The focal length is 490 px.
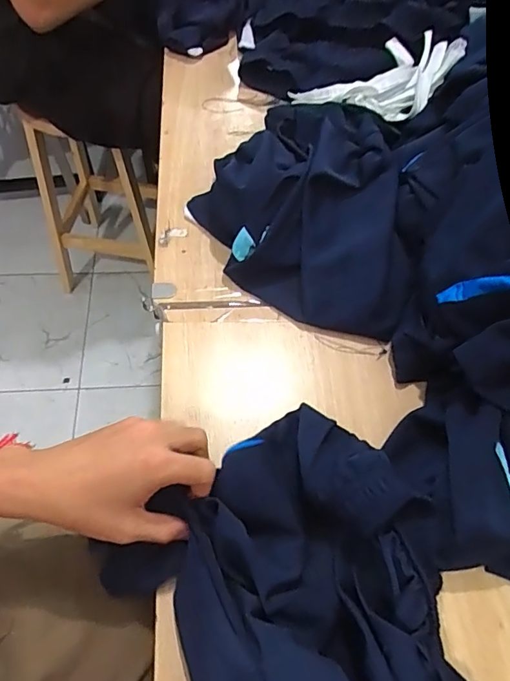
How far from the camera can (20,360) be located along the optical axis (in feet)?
4.816

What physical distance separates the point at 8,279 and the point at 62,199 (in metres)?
0.458

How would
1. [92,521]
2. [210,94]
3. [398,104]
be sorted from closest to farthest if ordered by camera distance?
1. [92,521]
2. [398,104]
3. [210,94]

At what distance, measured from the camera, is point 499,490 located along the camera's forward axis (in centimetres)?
40.7

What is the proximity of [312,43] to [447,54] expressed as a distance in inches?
8.40

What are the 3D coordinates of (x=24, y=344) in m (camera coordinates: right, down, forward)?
(-0.704, 0.011, 1.493)

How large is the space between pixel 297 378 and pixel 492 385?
0.189 metres

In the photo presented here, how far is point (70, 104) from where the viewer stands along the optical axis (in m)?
0.934

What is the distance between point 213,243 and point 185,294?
0.086m

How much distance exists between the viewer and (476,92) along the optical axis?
0.578m

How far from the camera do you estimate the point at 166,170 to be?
692 mm

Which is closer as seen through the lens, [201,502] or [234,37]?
[201,502]

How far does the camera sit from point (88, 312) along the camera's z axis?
1528 mm

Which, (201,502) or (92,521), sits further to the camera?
(201,502)

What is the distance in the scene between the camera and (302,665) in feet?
1.124

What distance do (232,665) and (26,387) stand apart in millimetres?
1222

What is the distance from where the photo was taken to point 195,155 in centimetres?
70.5

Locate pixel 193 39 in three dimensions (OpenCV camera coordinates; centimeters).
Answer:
(-10.6, -51.6, 84.2)

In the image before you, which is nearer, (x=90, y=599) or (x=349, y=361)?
(x=90, y=599)

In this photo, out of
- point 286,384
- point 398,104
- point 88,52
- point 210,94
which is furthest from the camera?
point 88,52

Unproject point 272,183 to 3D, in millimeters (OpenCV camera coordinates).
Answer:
(20, -178, 554)

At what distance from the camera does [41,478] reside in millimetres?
350

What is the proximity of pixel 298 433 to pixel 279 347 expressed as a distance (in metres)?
0.107
